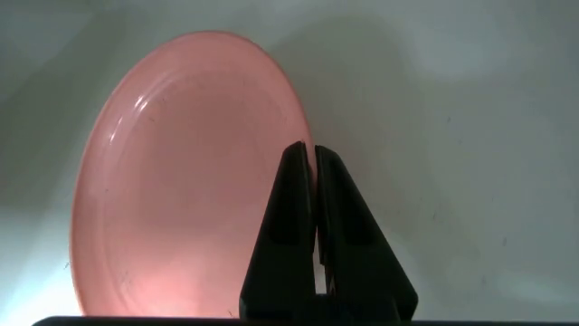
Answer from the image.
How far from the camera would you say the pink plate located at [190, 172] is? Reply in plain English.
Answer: Looks like 6.3 inches.
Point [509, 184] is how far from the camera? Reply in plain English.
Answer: 5.1 inches or so.
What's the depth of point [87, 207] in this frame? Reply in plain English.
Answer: Maybe 6.9 inches.
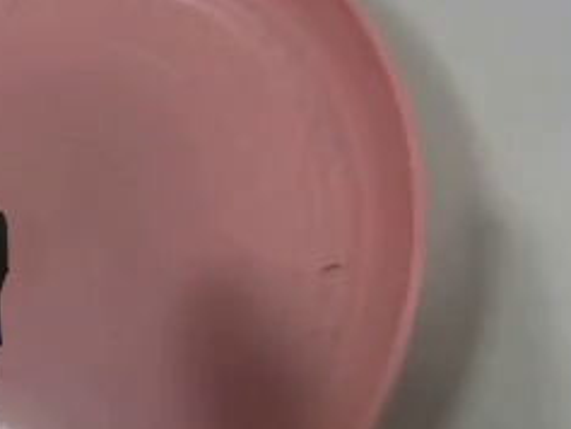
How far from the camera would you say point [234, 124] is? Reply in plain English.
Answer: Looks like 7.8 inches.
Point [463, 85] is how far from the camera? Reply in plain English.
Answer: 7.7 inches or so.
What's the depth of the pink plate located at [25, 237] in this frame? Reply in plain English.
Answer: Maybe 7.6 inches.
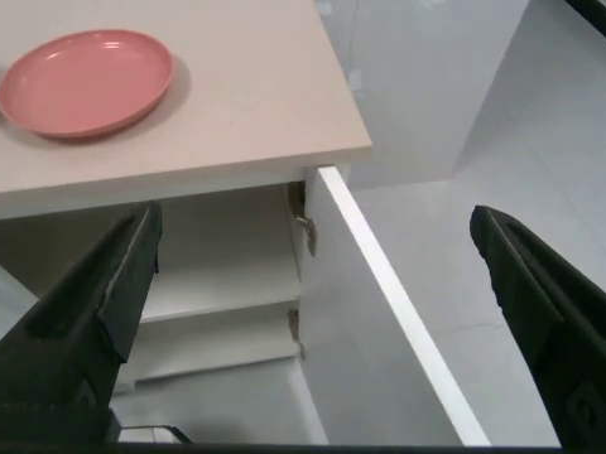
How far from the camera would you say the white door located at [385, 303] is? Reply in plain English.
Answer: Looks like 13.0 inches.
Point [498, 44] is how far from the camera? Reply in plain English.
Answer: 40.9 inches or so.
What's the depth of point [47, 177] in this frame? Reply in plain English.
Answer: Maybe 14.1 inches.
